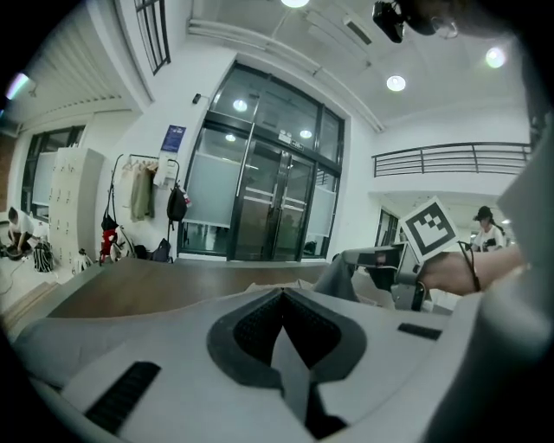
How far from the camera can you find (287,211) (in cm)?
280.6

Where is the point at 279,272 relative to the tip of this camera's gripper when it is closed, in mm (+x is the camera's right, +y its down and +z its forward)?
(-11, 178, 483)

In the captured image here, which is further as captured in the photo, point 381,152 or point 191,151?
point 381,152

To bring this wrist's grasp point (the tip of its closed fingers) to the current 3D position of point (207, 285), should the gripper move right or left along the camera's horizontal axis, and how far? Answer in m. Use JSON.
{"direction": "left", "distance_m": 0.239}

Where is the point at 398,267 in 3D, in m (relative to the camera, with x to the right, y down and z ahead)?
(0.178, 0.068, 0.151)

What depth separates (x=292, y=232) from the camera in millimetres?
2926

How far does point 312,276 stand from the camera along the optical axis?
0.602m

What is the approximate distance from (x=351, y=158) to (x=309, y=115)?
162.9cm

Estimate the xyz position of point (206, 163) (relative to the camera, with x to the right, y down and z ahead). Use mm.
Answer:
(-1295, -1045, 2025)

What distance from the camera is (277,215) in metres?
2.712

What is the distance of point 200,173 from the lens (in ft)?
6.584

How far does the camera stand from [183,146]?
5.080 feet

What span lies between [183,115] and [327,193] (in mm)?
3462

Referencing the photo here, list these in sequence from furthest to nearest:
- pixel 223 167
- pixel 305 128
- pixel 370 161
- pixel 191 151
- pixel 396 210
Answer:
pixel 396 210
pixel 370 161
pixel 305 128
pixel 223 167
pixel 191 151

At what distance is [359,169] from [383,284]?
4113mm

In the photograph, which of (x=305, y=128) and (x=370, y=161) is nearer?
(x=305, y=128)

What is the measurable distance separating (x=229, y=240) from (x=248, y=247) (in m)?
0.420

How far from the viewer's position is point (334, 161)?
335.4 cm

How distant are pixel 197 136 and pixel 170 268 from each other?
7.973ft

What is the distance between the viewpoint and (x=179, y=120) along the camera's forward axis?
1.426m

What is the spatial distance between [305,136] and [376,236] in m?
4.083

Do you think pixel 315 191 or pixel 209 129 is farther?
pixel 315 191

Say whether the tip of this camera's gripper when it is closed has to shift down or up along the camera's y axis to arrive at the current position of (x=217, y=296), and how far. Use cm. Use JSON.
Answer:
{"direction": "down", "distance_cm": 16.0}

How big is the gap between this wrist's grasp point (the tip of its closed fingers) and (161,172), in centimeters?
206.8

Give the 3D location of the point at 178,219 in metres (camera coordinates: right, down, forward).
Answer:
(-1.298, -0.046, 1.441)

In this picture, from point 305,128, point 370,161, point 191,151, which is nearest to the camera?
point 191,151

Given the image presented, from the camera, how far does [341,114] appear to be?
10.009 feet
